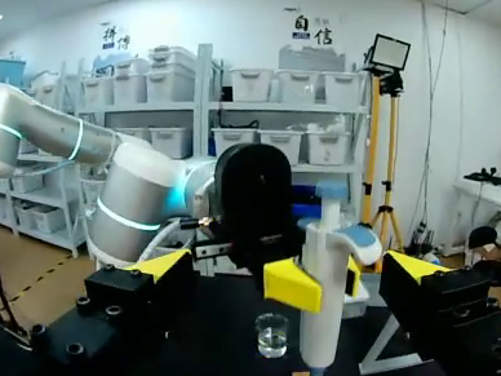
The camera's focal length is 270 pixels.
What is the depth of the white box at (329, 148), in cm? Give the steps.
True size ≈ 26.4 cm
Endpoints: (309, 148), (347, 148)
Size in the image = 347 - 309 = 38 px
Depth = focal length × true size / size in the image = 270 × 26.4 / 38 = 187.6 cm
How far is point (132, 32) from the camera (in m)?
2.213
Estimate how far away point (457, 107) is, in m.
2.428
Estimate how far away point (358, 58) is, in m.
2.334
